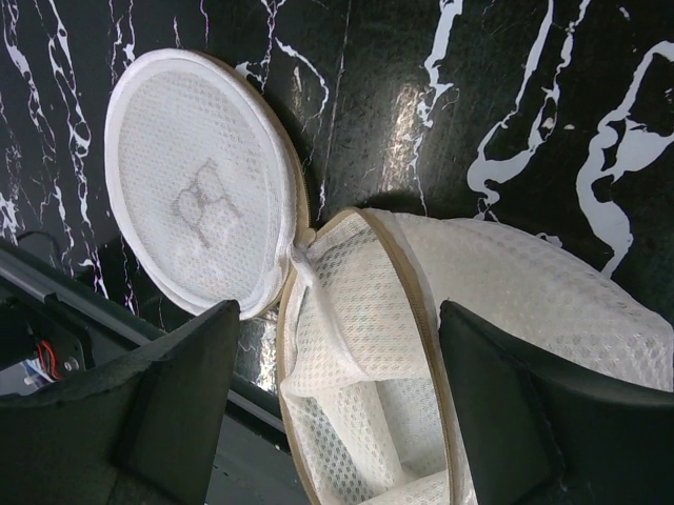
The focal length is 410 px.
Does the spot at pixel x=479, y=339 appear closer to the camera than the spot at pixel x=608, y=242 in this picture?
Yes
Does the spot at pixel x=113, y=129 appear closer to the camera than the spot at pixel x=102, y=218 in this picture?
Yes
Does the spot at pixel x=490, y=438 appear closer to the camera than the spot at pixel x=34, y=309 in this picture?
Yes
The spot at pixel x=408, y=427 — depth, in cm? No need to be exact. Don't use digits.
Twenty-two centimetres
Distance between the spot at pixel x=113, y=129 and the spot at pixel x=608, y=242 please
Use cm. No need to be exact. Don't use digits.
Twenty-eight centimetres
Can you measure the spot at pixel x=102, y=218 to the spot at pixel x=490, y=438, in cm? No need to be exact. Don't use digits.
Thirty-one centimetres
